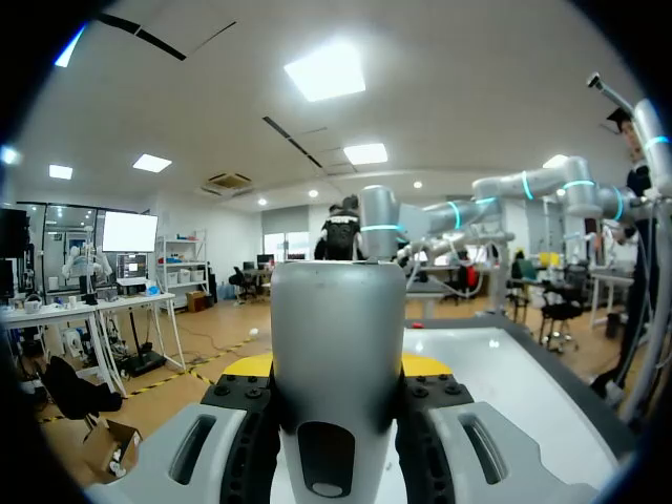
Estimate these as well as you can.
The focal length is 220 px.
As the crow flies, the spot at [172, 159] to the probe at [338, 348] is 3867mm.
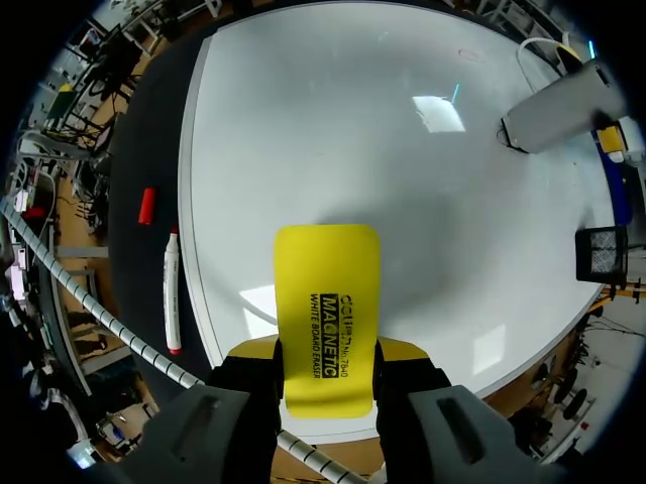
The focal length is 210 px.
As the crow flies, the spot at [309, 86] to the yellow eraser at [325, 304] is 192mm.
